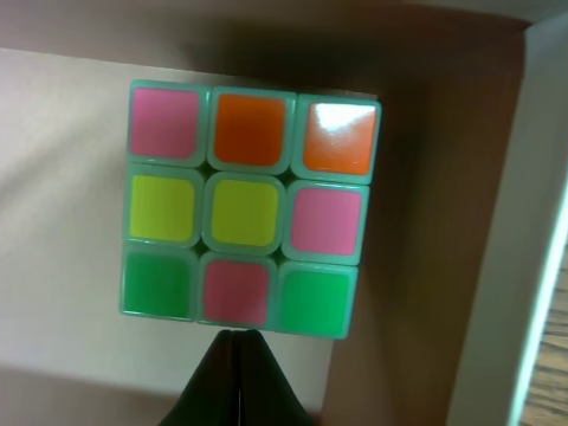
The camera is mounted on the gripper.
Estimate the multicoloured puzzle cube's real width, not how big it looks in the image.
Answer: 2.1 inches
